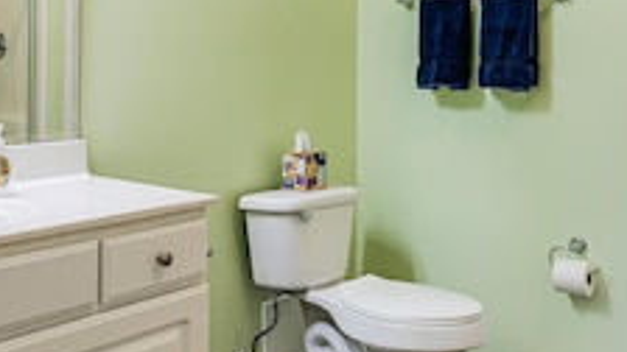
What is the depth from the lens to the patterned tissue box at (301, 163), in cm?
268.2
